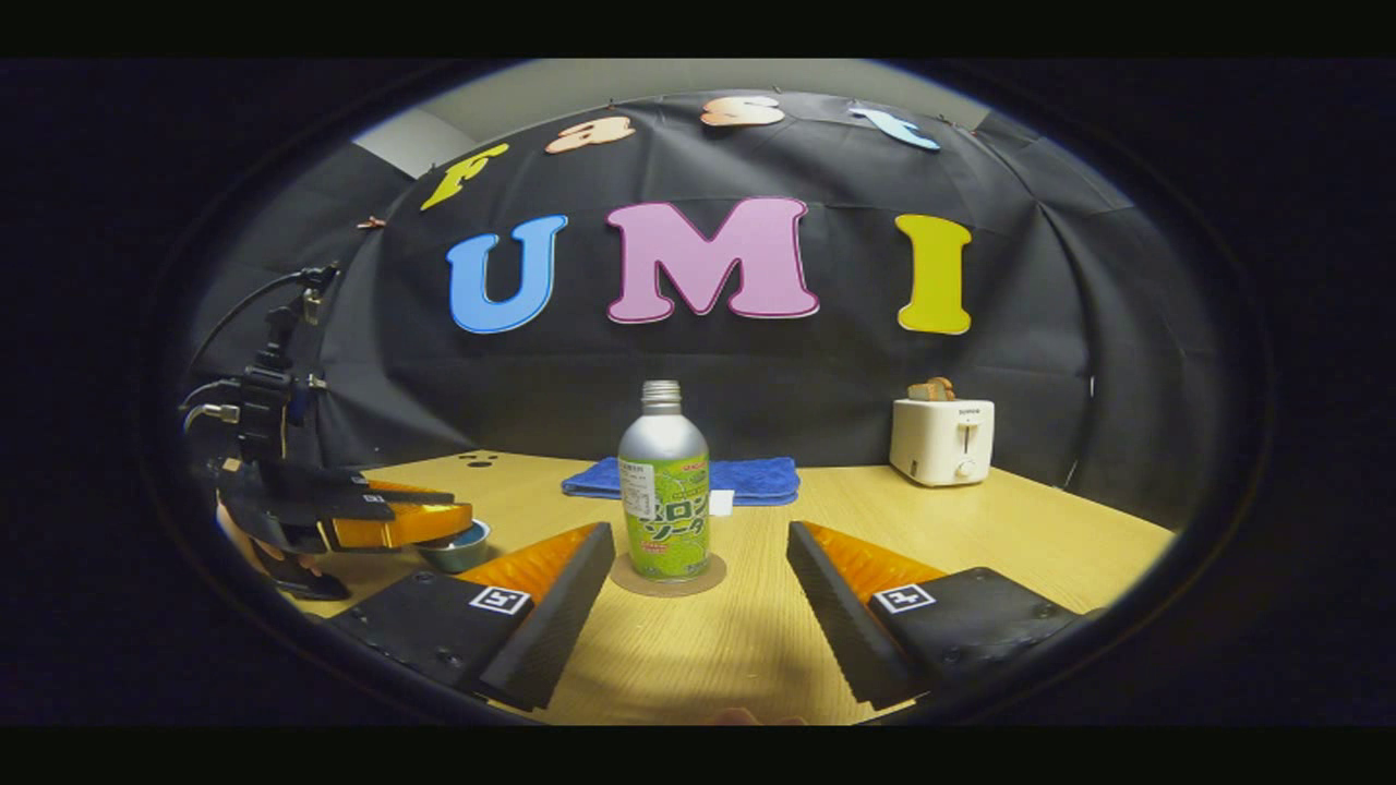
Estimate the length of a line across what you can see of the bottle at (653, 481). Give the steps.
True span ~ 6.6 cm
Edges: (619, 483), (709, 480)
Span in pixels = sqrt((709 - 619)**2 + (483 - 480)**2) = 90 px
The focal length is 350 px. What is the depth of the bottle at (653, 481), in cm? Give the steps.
Depth = focal length * true span / span in pixels = 350 * 6.6 / 90 = 25.7 cm
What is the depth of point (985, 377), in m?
0.498
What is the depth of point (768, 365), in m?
0.590
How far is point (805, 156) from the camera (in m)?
0.486
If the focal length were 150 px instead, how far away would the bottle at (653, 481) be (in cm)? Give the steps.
Depth = focal length * true span / span in pixels = 150 * 6.6 / 90 = 11.0 cm
